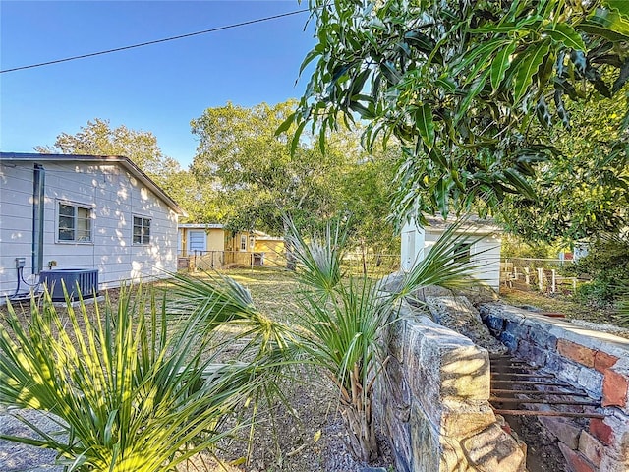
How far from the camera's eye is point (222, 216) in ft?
50.9

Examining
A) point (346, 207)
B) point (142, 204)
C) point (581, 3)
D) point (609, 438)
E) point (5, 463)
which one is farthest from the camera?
point (346, 207)

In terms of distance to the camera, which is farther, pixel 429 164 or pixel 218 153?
pixel 218 153

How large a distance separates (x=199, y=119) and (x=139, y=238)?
23.2 ft

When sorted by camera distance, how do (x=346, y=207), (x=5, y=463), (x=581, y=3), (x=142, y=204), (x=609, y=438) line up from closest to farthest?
1. (x=581, y=3)
2. (x=609, y=438)
3. (x=5, y=463)
4. (x=142, y=204)
5. (x=346, y=207)

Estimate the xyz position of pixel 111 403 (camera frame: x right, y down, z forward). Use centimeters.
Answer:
(-77, 64, 123)

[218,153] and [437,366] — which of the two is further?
[218,153]

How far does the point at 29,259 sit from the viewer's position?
6.76m

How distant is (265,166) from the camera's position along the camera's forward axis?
43.9 feet

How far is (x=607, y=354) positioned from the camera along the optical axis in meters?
1.74

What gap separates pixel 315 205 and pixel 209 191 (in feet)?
20.2

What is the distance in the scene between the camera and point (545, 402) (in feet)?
5.33

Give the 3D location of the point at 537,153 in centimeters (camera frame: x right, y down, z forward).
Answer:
(126, -47, 184)

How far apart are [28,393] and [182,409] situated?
543 millimetres

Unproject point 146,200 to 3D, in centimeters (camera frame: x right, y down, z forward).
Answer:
(-543, -116, 1048)

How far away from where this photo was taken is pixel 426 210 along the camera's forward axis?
211cm

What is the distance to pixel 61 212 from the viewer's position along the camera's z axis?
24.5ft

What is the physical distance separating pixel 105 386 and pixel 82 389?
0.08m

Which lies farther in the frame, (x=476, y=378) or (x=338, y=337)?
(x=338, y=337)

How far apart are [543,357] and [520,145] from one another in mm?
1514

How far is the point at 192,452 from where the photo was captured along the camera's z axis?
4.01ft

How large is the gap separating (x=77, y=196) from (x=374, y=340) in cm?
850

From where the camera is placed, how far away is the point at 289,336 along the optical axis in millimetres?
2084
